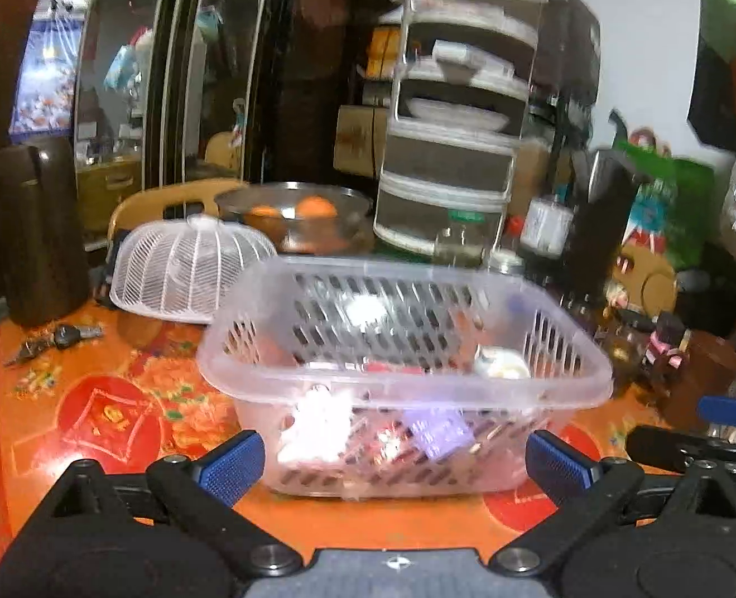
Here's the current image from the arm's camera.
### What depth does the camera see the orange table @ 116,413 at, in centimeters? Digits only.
34.8

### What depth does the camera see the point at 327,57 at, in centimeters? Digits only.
124.7

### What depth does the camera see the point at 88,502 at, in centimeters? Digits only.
6.9

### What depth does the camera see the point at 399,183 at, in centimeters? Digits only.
68.0

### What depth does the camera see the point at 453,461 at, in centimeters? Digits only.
28.2

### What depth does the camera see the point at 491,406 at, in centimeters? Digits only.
23.4

